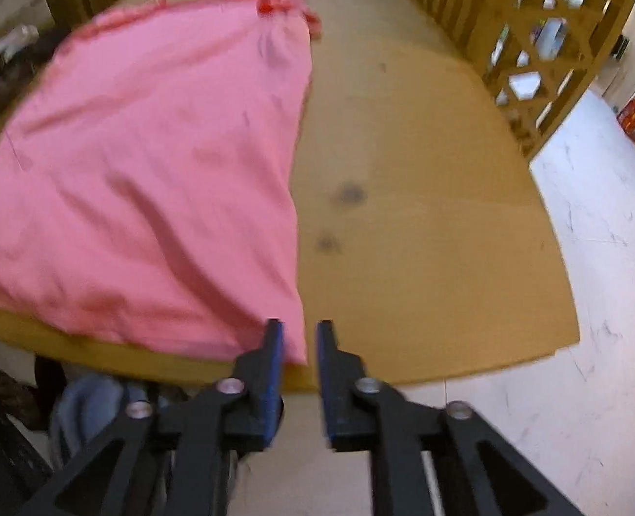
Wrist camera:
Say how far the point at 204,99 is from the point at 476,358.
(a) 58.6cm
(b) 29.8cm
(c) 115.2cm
(b) 29.8cm
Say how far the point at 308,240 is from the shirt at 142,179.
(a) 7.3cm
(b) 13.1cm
(b) 13.1cm
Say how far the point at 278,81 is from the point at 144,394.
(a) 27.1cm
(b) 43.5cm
(a) 27.1cm
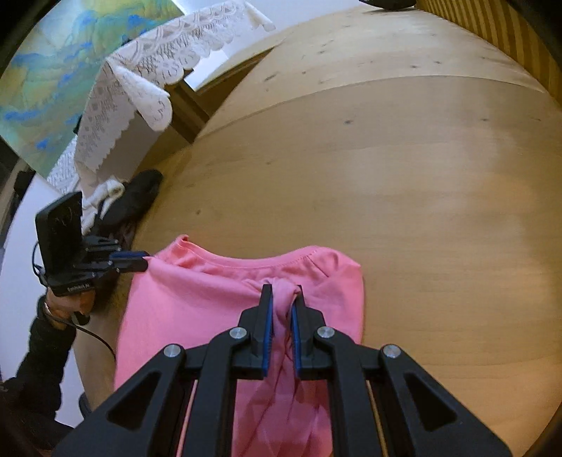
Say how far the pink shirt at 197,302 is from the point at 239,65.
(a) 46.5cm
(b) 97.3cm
(b) 97.3cm
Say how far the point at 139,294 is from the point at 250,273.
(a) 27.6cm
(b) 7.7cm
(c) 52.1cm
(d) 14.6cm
(d) 14.6cm
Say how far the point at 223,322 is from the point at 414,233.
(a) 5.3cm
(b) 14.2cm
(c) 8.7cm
(b) 14.2cm
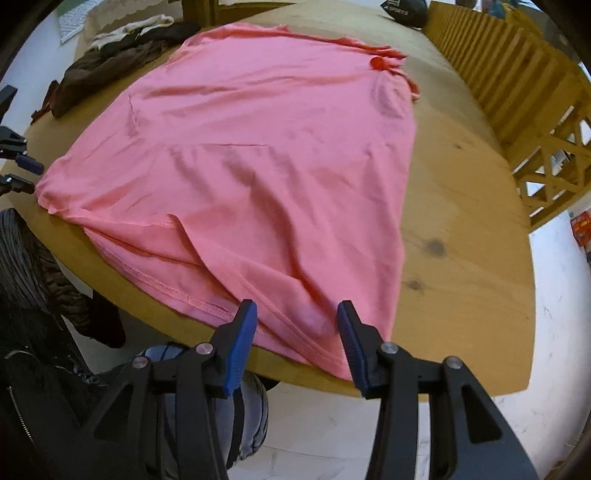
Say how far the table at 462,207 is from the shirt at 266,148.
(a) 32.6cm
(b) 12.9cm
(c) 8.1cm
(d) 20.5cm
(d) 20.5cm
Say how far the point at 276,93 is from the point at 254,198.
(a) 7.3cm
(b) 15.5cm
(b) 15.5cm
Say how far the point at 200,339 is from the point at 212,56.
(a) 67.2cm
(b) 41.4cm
(b) 41.4cm
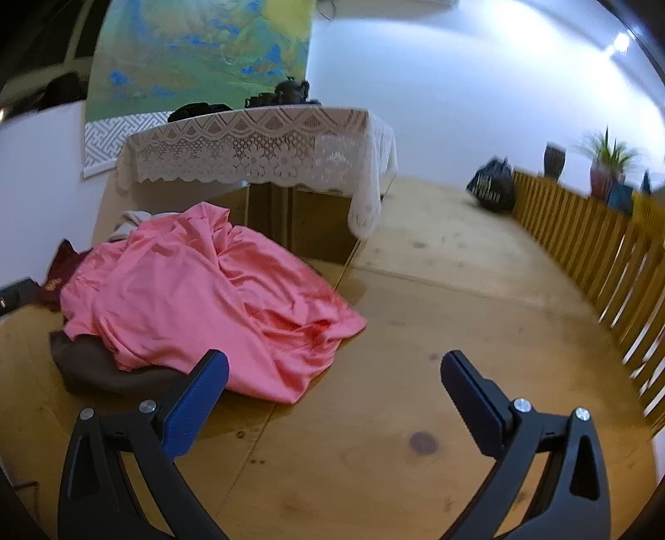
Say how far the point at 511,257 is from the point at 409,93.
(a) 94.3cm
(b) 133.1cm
(b) 133.1cm
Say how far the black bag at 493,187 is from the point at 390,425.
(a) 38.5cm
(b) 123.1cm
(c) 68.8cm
(b) 123.1cm
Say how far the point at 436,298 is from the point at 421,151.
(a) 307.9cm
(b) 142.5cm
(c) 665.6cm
(b) 142.5cm
